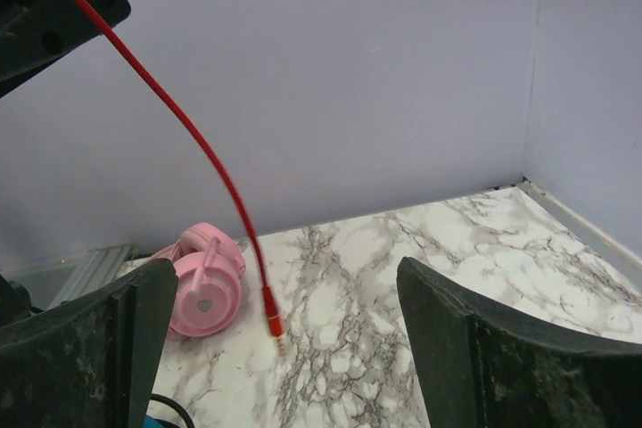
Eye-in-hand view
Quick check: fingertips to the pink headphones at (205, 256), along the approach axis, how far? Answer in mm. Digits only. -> 172
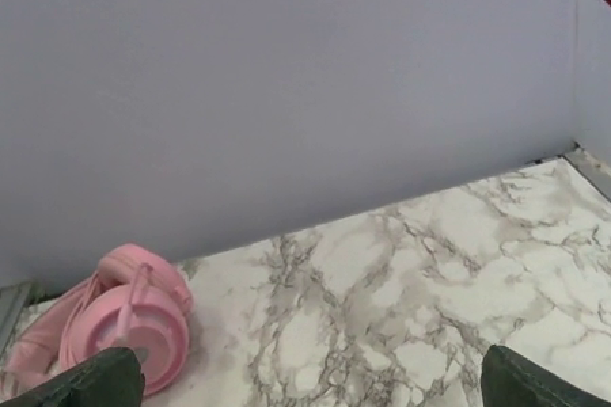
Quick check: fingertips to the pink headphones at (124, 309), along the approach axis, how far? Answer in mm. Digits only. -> 219
